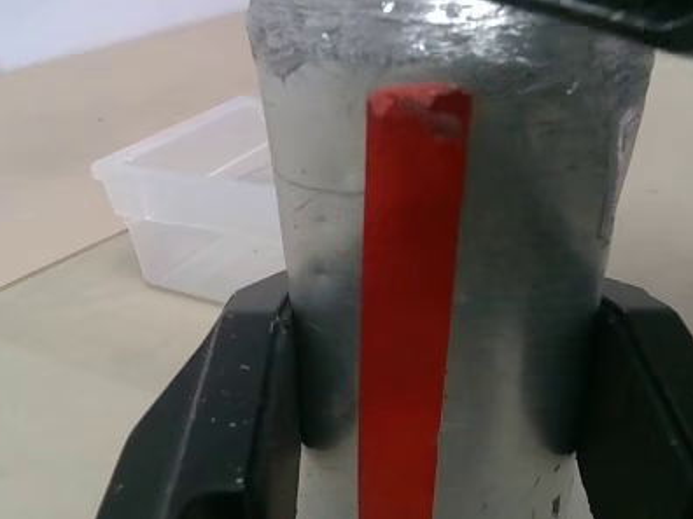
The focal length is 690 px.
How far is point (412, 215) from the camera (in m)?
0.065
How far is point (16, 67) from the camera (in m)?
0.603
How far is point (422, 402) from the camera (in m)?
0.074
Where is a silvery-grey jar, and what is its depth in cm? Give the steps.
Pixel: (434, 338)
Opposite edges: (285, 247), (613, 219)
Span in pixels = sqrt((613 - 285)^2 + (247 - 219)^2) = 329 px
Actual span: about 3.6 cm
Depth = focal length * actual span / span in pixels = 690 * 3.6 / 329 = 7.6 cm
